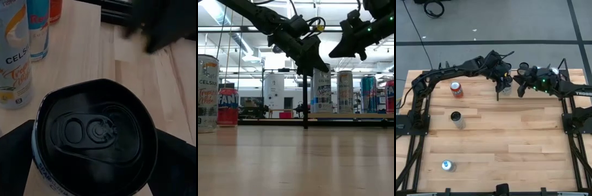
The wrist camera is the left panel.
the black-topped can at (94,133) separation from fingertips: 2.4 centimeters
